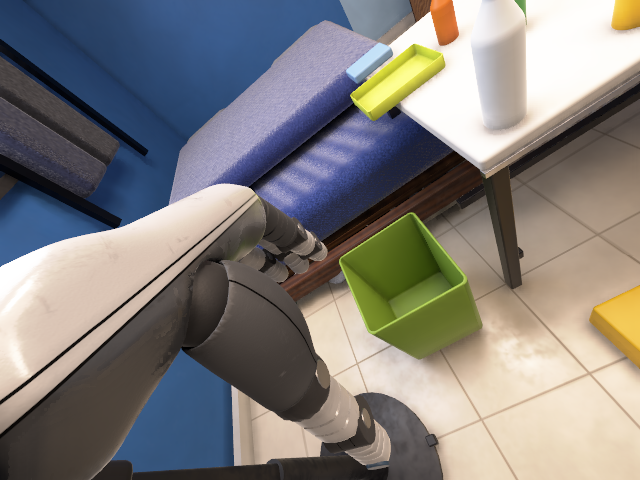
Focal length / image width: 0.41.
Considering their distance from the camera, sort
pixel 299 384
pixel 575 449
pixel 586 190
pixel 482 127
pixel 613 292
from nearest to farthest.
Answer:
pixel 299 384
pixel 482 127
pixel 575 449
pixel 613 292
pixel 586 190

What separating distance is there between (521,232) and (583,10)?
0.735m

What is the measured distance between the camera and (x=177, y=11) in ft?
6.683

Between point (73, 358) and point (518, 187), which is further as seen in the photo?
point (518, 187)

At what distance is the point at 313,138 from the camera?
51.33 inches

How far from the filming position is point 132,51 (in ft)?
6.957

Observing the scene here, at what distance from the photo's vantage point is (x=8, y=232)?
1002mm

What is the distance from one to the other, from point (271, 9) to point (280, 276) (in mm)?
2642

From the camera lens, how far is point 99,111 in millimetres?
1820

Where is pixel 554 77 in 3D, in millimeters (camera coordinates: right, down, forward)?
(431, -299, 514)

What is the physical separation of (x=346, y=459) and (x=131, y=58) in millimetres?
2870

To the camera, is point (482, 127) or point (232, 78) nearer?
point (482, 127)

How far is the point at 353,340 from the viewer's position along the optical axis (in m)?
1.246

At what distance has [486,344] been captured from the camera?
3.181ft

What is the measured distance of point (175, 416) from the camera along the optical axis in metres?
1.121

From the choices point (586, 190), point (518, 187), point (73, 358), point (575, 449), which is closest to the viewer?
point (73, 358)

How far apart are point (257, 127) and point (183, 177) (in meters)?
0.549

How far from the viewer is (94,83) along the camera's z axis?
1950mm

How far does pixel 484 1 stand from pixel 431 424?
111.1 centimetres

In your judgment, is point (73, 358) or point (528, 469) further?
point (528, 469)

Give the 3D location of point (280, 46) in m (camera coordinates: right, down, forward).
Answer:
(-0.331, -1.623, 2.341)

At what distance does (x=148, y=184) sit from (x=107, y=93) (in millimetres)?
837

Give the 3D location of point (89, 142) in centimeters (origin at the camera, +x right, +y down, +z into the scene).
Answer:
(-113.4, -48.0, 137.4)
